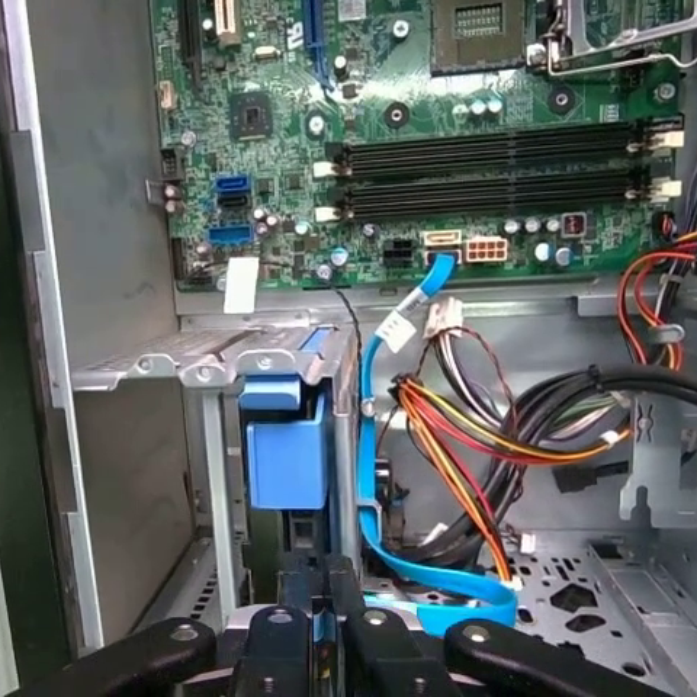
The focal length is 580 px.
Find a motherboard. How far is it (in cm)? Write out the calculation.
Location: (349, 141)
Opposite edges: (161, 145), (681, 139)
Span in pixels = sqrt((681 - 161)^2 + (145 - 139)^2) = 520 px
Physical span: about 24.0 cm
Depth = focal length * physical span / span in pixels = 580 * 24.0 / 520 = 26.8 cm
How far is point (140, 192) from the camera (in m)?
0.277
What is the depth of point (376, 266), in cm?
29.0
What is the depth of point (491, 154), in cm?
26.7
